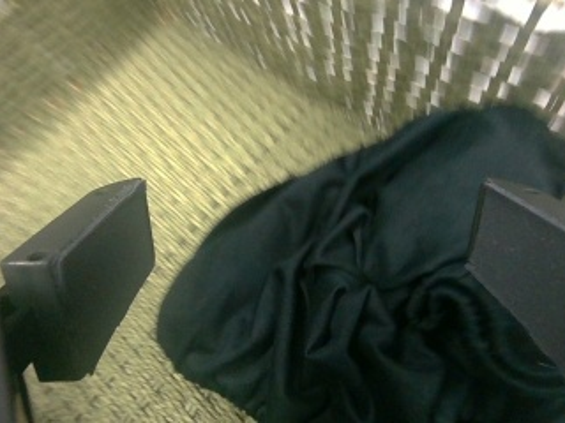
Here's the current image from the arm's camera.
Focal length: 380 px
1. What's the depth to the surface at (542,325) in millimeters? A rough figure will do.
75 millimetres.
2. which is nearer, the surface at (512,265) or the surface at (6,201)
The surface at (512,265).
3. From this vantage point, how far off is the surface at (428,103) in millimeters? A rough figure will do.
188 millimetres.
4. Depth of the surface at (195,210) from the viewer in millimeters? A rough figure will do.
245 millimetres.
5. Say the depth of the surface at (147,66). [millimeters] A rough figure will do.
310 millimetres.
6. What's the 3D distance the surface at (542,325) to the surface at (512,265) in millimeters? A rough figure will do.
13 millimetres.
